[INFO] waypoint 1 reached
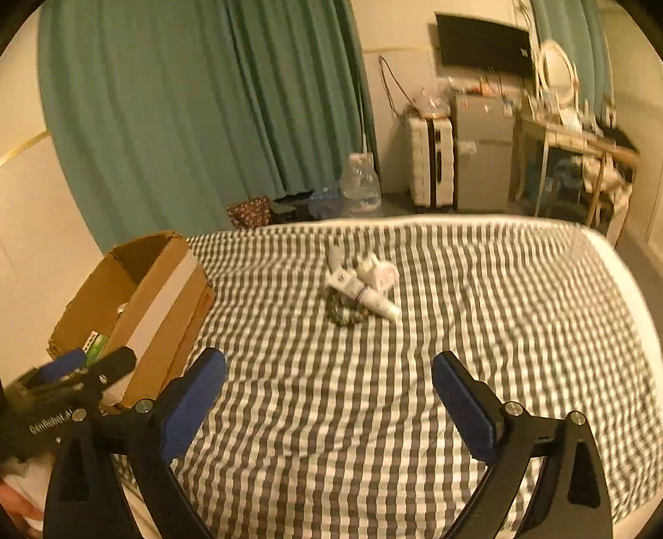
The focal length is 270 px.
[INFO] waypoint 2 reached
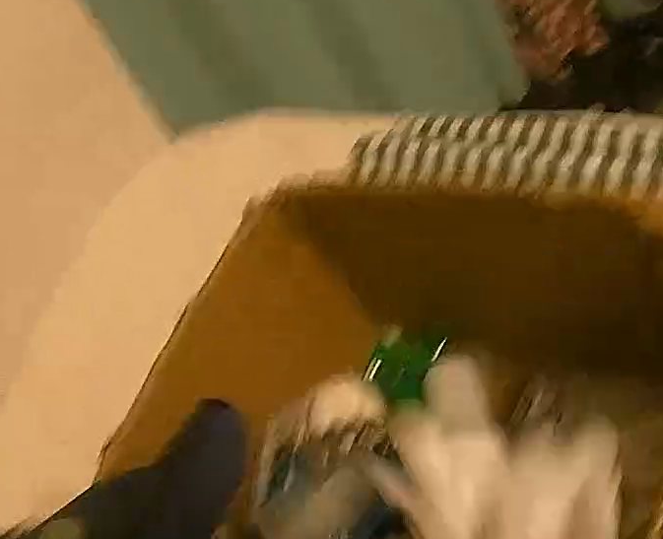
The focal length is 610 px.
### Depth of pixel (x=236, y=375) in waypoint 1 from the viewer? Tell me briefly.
The scene depth at pixel (x=236, y=375) in waypoint 1 is 12 inches.

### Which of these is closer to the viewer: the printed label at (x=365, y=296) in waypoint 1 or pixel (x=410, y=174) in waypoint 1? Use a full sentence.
In the comparison between the printed label at (x=365, y=296) in waypoint 1 and pixel (x=410, y=174) in waypoint 1, the closer to the camera is the printed label at (x=365, y=296) in waypoint 1.

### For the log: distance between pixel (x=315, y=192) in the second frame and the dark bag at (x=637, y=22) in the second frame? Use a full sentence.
A straight line from pixel (x=315, y=192) in the second frame to the dark bag at (x=637, y=22) in the second frame would be 55 inches long.

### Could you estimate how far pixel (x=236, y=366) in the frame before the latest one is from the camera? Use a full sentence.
The distance from the camera to pixel (x=236, y=366) in the frame before the latest one is 12 inches.

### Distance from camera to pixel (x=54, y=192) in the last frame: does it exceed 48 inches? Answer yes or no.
No

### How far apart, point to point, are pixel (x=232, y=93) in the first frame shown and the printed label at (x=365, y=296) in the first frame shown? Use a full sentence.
The distance of pixel (x=232, y=93) in the first frame shown from the printed label at (x=365, y=296) in the first frame shown is about 71 inches.

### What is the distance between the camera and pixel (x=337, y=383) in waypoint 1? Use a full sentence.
Relative to the camera, pixel (x=337, y=383) in waypoint 1 sits at a depth of 11 inches.

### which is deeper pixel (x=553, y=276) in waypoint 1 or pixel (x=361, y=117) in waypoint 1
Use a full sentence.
Between pixel (x=553, y=276) in waypoint 1 and pixel (x=361, y=117) in waypoint 1, the one lying at greater depth is pixel (x=361, y=117) in waypoint 1.

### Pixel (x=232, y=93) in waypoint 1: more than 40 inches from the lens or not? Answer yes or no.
Yes

